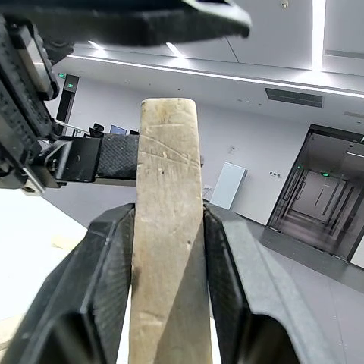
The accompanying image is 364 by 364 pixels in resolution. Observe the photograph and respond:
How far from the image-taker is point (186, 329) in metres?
0.078

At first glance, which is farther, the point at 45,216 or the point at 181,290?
the point at 45,216

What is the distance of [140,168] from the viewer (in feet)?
0.337

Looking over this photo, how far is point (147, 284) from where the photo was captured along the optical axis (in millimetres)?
82

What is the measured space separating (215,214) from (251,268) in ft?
0.088

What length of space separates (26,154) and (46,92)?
0.122 ft

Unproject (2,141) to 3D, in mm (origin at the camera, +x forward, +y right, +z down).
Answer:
(96, -77, -17)

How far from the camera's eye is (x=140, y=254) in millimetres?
86

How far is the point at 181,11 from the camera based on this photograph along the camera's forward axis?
0.069 metres

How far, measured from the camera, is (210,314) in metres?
0.085

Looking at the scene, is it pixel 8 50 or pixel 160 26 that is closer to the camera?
pixel 160 26

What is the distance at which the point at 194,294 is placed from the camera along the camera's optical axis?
0.082 metres

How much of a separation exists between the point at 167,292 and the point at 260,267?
1.44 inches

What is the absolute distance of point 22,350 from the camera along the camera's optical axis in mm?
44

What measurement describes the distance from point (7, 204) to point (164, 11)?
27.04 inches

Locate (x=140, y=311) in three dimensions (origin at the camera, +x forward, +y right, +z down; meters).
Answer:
(0.079, -0.015, 0.046)

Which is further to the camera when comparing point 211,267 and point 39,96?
point 39,96

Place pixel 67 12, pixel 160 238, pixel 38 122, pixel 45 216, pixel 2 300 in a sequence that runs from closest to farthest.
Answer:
pixel 67 12
pixel 160 238
pixel 38 122
pixel 2 300
pixel 45 216

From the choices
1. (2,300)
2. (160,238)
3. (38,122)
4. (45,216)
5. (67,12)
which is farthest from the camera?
(45,216)

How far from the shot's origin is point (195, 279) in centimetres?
8.3

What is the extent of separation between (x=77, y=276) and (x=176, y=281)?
3.7cm

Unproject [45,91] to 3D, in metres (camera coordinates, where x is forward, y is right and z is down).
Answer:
(0.125, -0.074, -0.049)

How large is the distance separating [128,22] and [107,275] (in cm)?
7.1
